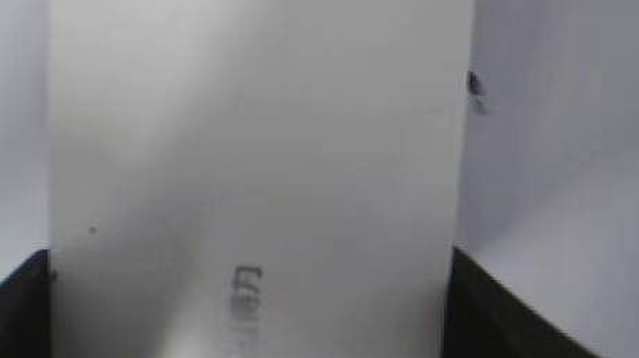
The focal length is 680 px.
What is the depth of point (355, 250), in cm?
10.0
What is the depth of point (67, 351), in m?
0.107
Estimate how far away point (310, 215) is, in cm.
9.9
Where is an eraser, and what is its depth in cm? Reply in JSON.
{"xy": [260, 119], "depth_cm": 9.8}
